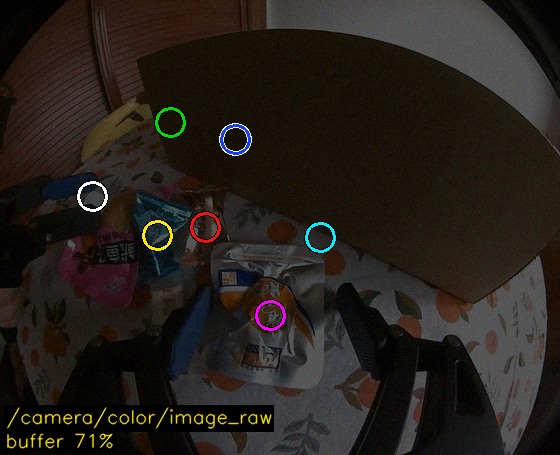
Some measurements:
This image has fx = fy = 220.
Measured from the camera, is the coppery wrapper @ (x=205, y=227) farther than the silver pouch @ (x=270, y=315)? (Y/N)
Y
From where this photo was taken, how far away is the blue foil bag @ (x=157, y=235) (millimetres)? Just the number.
117
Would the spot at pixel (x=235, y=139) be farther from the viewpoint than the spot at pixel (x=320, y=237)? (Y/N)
N
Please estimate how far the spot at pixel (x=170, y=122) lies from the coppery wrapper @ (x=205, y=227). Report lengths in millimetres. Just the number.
97
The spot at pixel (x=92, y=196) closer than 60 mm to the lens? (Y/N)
N
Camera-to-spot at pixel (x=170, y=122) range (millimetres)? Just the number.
144
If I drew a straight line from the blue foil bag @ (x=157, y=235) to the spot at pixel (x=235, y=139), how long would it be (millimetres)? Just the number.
75
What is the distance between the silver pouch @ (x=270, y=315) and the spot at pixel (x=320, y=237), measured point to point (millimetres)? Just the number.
70
